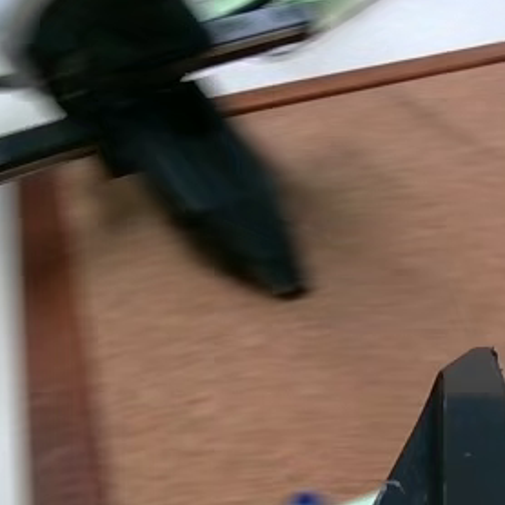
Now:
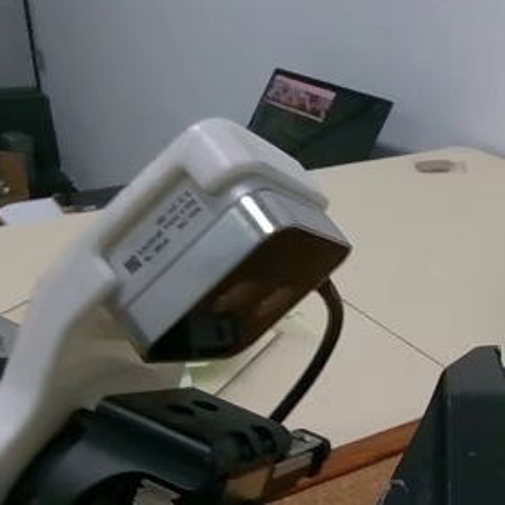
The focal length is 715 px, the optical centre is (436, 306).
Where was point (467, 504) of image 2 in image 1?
on the gripper
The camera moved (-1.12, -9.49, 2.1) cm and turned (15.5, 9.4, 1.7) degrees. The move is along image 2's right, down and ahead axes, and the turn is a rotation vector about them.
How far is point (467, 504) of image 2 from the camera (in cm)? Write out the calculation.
Match in image 1: it moves with the camera, so can't triangulate
Estimated depth: about 6.2 cm
